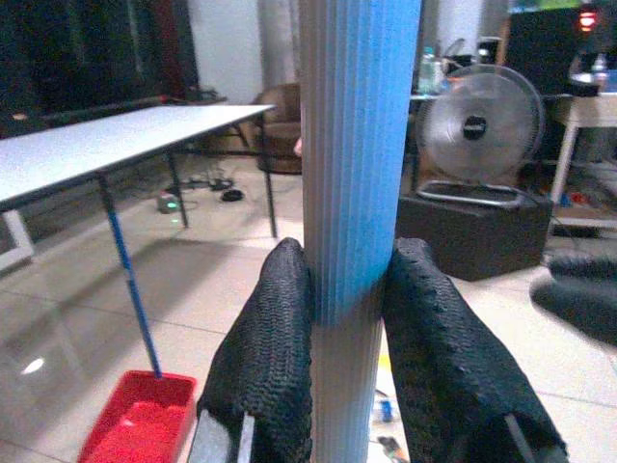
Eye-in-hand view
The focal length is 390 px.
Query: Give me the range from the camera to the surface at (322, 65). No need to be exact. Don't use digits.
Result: seven centimetres
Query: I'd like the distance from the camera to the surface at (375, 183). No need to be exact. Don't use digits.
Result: eight centimetres
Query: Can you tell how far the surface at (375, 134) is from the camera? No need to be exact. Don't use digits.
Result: seven centimetres
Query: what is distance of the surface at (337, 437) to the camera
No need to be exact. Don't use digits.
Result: eleven centimetres
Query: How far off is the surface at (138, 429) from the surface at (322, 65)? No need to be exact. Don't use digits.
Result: one hundred nineteen centimetres
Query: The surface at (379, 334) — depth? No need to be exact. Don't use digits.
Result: ten centimetres
